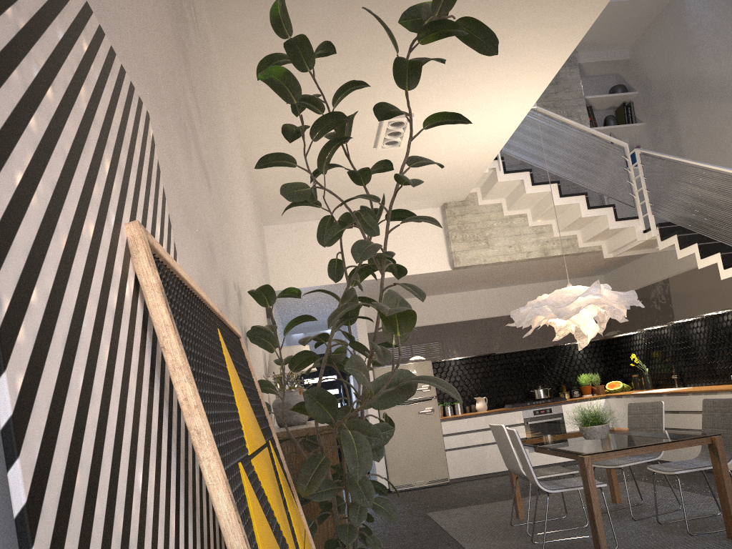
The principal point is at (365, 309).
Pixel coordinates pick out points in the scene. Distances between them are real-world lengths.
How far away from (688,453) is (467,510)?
276 cm

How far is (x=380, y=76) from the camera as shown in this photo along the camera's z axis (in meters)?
4.56

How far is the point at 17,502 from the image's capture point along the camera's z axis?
483 mm

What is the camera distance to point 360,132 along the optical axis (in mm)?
5463

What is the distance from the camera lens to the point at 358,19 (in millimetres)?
3850

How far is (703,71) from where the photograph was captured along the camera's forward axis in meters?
7.15

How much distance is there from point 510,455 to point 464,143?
9.55 feet

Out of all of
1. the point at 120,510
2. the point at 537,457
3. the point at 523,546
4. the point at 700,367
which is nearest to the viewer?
the point at 120,510

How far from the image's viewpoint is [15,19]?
2.32ft

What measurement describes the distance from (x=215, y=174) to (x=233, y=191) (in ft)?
2.98

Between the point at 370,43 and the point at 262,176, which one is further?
the point at 262,176

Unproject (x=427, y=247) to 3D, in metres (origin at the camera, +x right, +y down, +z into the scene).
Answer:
(0.76, -0.77, 7.91)

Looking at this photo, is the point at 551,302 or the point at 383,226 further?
the point at 383,226

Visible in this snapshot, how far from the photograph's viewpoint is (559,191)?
7.06m

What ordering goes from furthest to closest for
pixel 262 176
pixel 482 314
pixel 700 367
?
pixel 482 314, pixel 700 367, pixel 262 176

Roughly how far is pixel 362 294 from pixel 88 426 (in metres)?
8.09

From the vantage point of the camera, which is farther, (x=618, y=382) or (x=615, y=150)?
(x=618, y=382)

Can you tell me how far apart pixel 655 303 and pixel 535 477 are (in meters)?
4.45

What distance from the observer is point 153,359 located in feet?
3.30

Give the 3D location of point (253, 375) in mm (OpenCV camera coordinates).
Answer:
(-434, 256, 2441)

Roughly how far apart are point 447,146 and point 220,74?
2.68 meters

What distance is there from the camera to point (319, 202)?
2.99m

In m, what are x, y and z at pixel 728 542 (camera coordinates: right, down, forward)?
(2.44, 1.57, 4.25)
